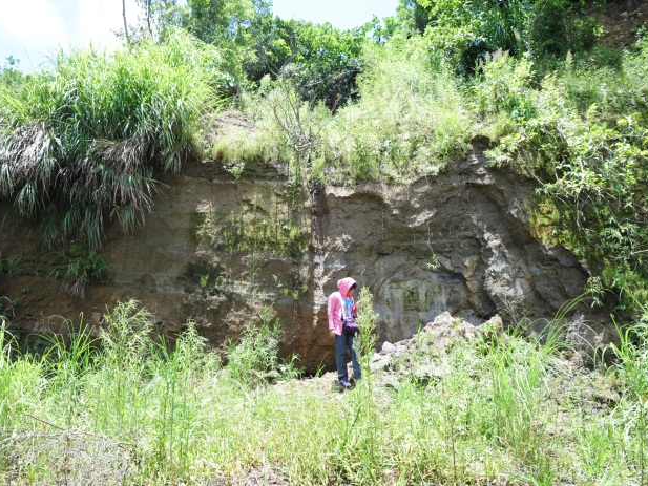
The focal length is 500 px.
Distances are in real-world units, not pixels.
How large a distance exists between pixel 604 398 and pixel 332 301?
285 centimetres

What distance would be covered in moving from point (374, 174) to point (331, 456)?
4.58 metres

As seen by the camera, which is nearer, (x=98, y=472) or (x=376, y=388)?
(x=98, y=472)

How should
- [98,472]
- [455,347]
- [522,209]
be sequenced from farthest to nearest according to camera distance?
1. [522,209]
2. [455,347]
3. [98,472]

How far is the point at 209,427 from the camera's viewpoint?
3.41 m

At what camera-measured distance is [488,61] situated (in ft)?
25.9

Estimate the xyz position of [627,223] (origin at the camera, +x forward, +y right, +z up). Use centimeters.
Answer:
(614, 368, 24)

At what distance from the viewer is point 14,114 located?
698 cm

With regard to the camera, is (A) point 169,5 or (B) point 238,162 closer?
(B) point 238,162

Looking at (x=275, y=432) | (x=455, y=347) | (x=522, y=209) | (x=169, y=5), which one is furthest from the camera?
(x=169, y=5)

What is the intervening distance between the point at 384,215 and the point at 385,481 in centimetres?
431

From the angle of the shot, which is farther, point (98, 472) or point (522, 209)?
point (522, 209)

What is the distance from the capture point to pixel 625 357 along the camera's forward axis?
362 cm

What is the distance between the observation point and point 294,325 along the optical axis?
6.61 m

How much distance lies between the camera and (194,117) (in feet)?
23.6

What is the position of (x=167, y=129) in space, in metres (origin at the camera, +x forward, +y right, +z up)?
(6.89, -2.15, 1.56)

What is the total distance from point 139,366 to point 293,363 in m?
2.51

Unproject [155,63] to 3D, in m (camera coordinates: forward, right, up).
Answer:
(7.39, -2.48, 2.65)

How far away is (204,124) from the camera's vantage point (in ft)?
24.5

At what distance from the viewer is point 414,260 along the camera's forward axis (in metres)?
6.71

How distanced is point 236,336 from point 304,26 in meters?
11.8

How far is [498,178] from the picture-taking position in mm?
6741

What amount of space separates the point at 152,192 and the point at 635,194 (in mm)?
6363
